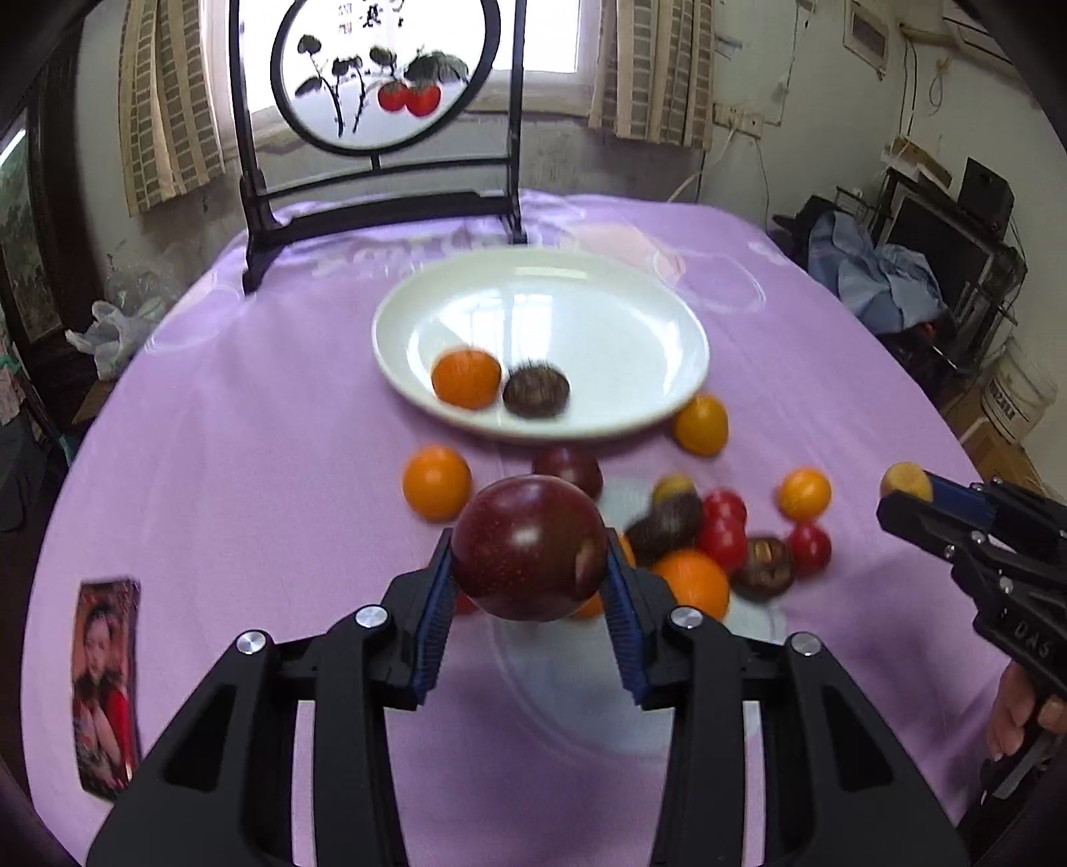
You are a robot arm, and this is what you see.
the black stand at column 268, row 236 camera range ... 42 cm
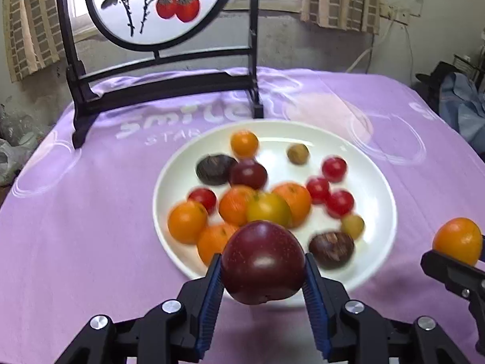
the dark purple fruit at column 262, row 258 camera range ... 10 cm
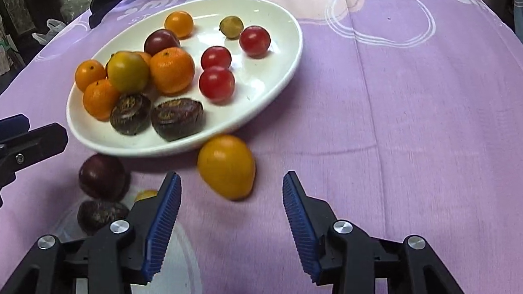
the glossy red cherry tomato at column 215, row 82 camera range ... 21 cm
